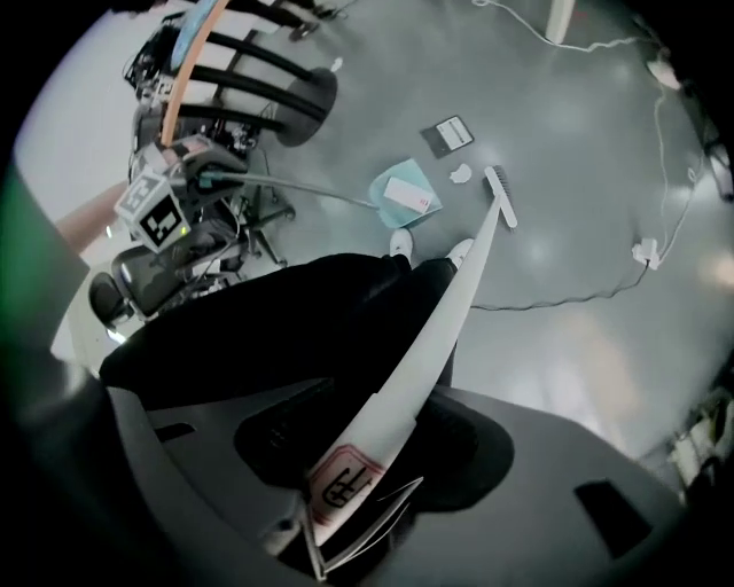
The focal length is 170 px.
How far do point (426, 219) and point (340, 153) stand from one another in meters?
0.571

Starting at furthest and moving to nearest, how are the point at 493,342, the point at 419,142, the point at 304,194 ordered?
the point at 304,194
the point at 493,342
the point at 419,142

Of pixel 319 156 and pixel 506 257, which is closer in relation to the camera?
pixel 506 257

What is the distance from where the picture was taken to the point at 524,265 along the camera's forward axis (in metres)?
0.565

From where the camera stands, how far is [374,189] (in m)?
0.748

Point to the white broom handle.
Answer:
(427, 361)

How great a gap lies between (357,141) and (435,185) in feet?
1.470

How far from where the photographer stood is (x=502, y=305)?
2.175 feet

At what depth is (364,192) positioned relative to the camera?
0.775m

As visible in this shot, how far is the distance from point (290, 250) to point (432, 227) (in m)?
0.944

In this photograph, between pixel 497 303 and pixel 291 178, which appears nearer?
pixel 497 303

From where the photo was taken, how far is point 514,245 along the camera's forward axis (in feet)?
1.849

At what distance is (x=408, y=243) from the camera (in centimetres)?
73.4

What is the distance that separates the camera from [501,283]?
63.7 centimetres

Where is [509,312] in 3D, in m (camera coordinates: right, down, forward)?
(0.637, 0.084, 0.656)

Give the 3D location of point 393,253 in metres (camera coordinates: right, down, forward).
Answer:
(0.112, -0.179, 0.758)

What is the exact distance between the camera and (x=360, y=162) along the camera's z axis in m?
0.723

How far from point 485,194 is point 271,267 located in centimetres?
151.9
